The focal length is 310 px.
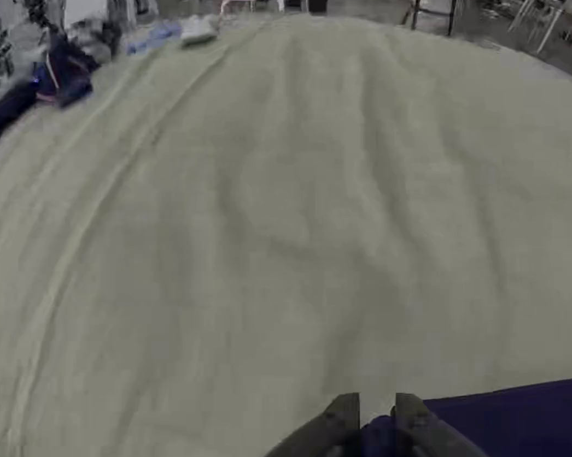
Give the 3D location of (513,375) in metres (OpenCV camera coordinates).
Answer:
(0.133, 0.088, 0.136)

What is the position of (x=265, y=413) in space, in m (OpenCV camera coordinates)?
(-0.016, 0.094, 0.144)

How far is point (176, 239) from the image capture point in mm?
220

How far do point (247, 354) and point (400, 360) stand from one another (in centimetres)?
8.6

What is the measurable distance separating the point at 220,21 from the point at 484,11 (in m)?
6.491

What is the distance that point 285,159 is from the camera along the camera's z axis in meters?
0.264

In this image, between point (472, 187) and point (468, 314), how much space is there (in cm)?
12.7

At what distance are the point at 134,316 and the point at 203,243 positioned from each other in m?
0.067

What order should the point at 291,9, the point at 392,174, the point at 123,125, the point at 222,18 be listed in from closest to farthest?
the point at 392,174
the point at 123,125
the point at 222,18
the point at 291,9

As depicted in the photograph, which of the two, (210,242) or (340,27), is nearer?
(210,242)

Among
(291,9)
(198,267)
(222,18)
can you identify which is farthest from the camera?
(291,9)

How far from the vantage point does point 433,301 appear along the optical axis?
0.173 metres

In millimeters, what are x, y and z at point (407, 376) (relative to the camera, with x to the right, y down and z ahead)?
(63, 81, 147)

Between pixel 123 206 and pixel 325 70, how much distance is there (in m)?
0.299

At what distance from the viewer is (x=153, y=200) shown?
9.75 inches

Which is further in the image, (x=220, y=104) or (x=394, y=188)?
(x=220, y=104)

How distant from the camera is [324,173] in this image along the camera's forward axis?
251 mm

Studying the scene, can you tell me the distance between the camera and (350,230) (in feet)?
0.697

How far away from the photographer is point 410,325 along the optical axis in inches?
6.51

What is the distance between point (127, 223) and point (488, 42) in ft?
11.847

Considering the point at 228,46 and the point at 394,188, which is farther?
the point at 228,46

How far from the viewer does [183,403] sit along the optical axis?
0.494 feet

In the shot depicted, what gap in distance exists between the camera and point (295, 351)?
0.536ft
